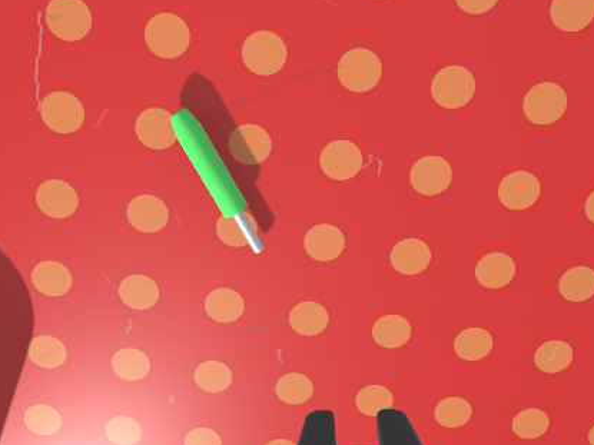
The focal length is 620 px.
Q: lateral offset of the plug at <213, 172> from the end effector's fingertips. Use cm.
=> Best guess: 4.1 centimeters to the left.
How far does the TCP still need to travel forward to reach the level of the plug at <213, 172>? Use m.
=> It's 0.105 meters.
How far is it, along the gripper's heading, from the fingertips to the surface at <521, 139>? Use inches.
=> About 4.5 inches, forward only.
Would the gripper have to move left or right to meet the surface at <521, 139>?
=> The surface at <521, 139>? right.
